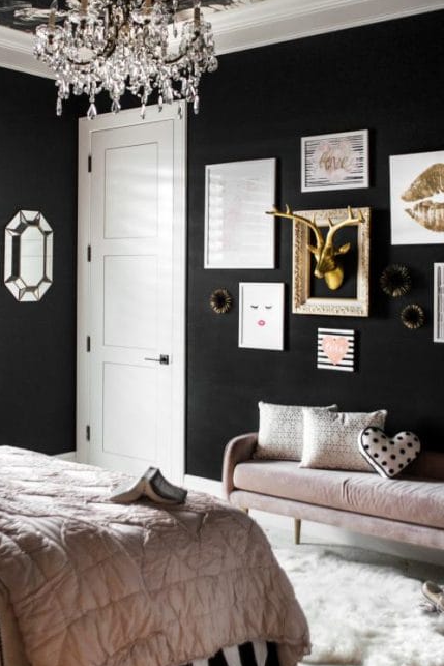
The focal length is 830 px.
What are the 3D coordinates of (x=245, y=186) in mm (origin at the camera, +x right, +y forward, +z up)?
(147, 5077, 902)

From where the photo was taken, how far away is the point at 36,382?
5767mm

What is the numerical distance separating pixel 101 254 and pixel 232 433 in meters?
1.64

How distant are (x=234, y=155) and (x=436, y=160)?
4.44 feet

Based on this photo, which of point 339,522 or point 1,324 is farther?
point 1,324

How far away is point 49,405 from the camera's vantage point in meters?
5.87

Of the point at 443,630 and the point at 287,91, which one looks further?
the point at 287,91

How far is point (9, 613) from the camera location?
2299 mm

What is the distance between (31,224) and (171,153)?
3.57ft

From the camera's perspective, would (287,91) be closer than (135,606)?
No

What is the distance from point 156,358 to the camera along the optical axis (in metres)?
5.56

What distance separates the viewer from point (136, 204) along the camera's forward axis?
5.64m

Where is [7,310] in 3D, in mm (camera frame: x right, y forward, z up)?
(-1443, 5520, 154)

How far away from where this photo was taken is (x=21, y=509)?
2.71 meters

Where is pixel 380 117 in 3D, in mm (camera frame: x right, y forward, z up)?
(871, 4531, 1186)

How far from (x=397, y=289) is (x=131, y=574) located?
8.17 ft

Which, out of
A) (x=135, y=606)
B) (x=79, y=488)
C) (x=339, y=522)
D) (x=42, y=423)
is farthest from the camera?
(x=42, y=423)

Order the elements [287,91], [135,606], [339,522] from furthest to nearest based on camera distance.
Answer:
[287,91] → [339,522] → [135,606]

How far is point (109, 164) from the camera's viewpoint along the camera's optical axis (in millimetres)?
5782

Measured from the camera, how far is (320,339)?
478cm

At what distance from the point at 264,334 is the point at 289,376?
29 cm

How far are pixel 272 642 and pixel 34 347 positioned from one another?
10.8ft

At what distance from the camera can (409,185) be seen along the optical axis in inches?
174
